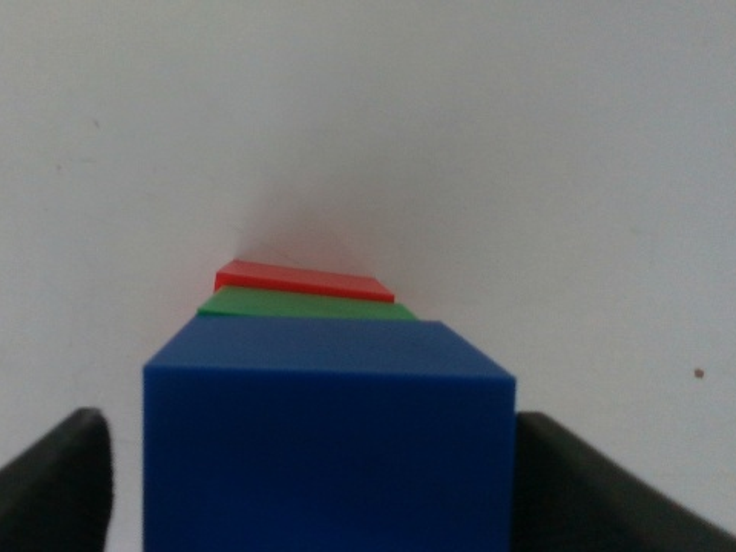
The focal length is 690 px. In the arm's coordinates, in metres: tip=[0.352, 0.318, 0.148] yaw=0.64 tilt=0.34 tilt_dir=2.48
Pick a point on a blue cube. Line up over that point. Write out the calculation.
Blue cube: pixel (325, 445)
Going straight down, the gripper lands at: (307, 459)
Error right in the picture ≈ 0.003 m
Error up in the picture ≈ 0.008 m
Picture right, in the arm's axes = (cos(yaw), sin(yaw)) = (cos(0.64), sin(0.64)) = (0.802, 0.597)
Picture up, in the arm's axes = (-sin(yaw), cos(yaw)) = (-0.597, 0.802)
Move = error right · picture right + error up · picture up = 0.003 · (0.802, 0.597) + 0.008 · (-0.597, 0.802) = (-0.002, 0.008) m
Target = tip + move = (0.352, 0.318) + (-0.002, 0.008) = (0.350, 0.326) m
Length of the move = √((-0.002)² + 0.008²) = 0.008 m
Already lined up (within 0.02 m)? 0.008 < 0.02, so yes
